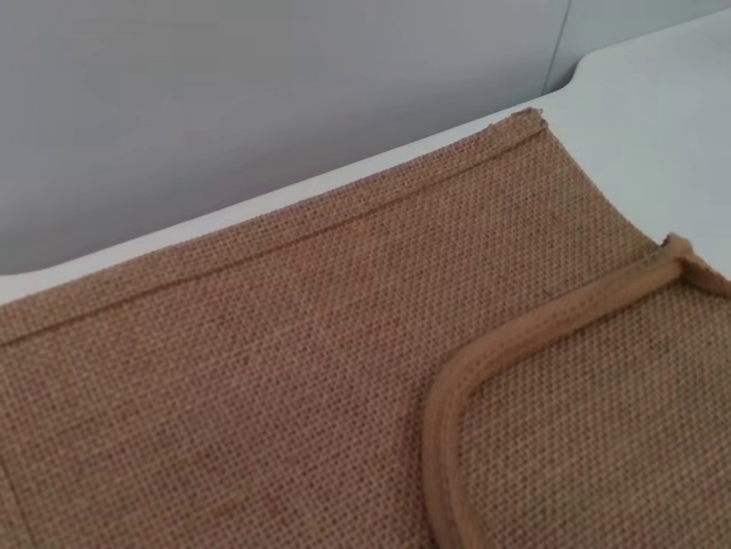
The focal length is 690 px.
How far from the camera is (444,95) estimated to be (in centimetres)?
39.0

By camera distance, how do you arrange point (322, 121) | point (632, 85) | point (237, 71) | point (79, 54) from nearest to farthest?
point (79, 54), point (237, 71), point (322, 121), point (632, 85)

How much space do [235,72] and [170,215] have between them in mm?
75

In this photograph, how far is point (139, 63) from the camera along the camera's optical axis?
0.890 feet

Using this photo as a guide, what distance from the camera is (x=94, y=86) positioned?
26.6cm

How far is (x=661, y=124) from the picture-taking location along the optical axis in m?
0.39

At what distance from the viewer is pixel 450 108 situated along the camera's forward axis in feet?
1.31

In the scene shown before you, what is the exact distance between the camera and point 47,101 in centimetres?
26.0

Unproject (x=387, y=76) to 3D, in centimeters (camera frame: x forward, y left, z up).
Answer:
(35.4, -1.5, 10.2)

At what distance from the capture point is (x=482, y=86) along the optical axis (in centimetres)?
40.4

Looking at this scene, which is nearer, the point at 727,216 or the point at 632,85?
the point at 727,216

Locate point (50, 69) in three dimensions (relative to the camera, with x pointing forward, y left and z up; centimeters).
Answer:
(25.3, 11.0, 7.5)

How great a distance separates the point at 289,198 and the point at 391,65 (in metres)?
0.09

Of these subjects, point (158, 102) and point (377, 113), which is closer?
point (158, 102)

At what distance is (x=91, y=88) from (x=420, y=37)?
164mm

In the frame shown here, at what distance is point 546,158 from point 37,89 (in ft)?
0.71

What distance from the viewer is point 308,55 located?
12.44 inches
